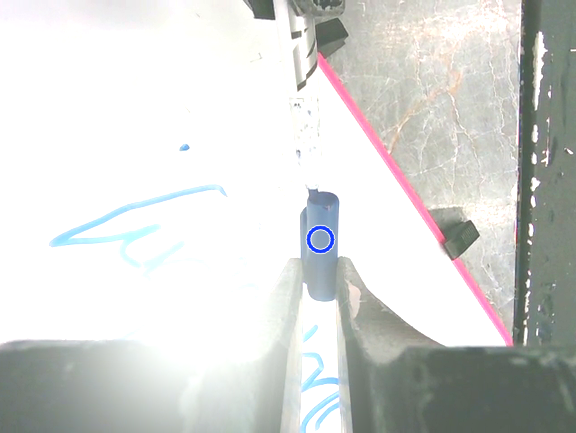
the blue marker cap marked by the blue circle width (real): 1.3 centimeters
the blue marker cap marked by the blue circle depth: 13.0 centimeters
